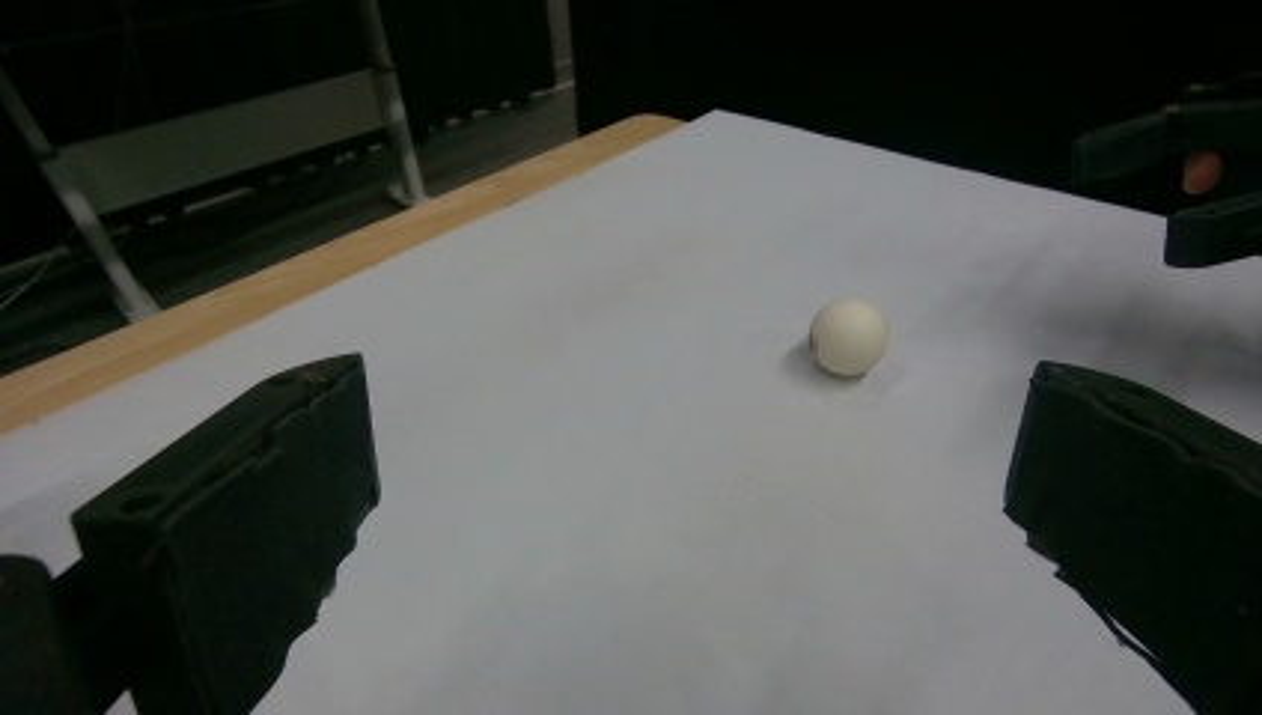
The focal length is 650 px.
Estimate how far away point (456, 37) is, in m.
2.335
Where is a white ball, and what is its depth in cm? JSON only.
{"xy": [846, 326], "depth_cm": 32.0}
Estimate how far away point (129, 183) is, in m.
1.435
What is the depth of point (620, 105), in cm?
149.7
